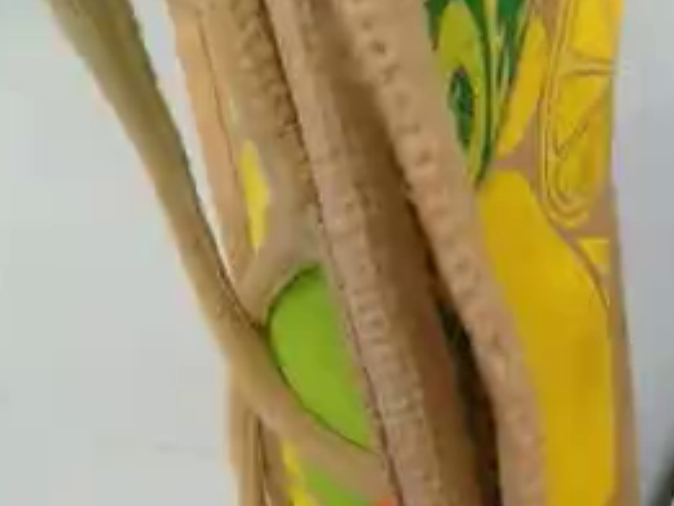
What's the camera depth reading for the spot at pixel (510, 476)? Answer in centimeters.
Answer:
8.7 cm
From where this photo was taken, how far away is the spot at pixel (659, 47)? Answer in centimeters.
Answer:
54.6 cm
How far is the spot at pixel (34, 463) from me, looking through this camera? Answer in centimeters.
Answer:
59.4 cm
From where this photo was taken, how far away is the spot at pixel (1, 360)? Answer in centimeters.
Answer:
60.0 cm
